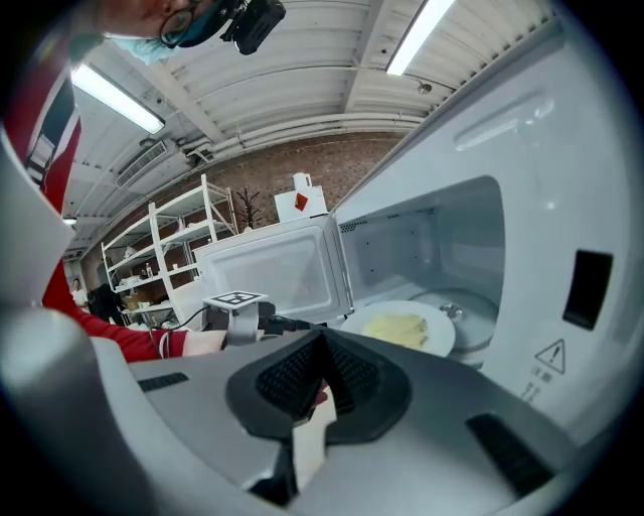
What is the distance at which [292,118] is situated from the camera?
1722mm

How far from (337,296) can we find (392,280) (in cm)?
13.7

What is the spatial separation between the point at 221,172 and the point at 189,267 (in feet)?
4.541

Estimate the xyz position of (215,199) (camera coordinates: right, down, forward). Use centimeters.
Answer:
(-136.6, -68.0, 168.7)

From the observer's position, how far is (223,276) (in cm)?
31.4

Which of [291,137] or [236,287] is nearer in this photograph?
[236,287]

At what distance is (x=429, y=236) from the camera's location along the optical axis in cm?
33.2

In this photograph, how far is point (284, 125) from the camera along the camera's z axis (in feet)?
4.887

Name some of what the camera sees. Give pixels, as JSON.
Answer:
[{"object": "glass turntable", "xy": [469, 306]}, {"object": "plate", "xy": [444, 339]}, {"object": "food", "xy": [394, 328]}]

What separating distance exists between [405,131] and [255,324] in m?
2.989

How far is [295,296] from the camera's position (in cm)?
33.4

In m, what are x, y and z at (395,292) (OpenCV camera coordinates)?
(0.177, 0.098, 0.334)

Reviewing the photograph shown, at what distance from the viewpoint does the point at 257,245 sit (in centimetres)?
30.8

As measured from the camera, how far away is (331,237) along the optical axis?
0.316m

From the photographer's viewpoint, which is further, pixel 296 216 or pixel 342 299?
pixel 296 216

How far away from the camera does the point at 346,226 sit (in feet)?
1.002

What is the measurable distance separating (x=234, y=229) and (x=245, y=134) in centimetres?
119.8

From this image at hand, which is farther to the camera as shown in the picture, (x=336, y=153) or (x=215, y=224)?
(x=336, y=153)
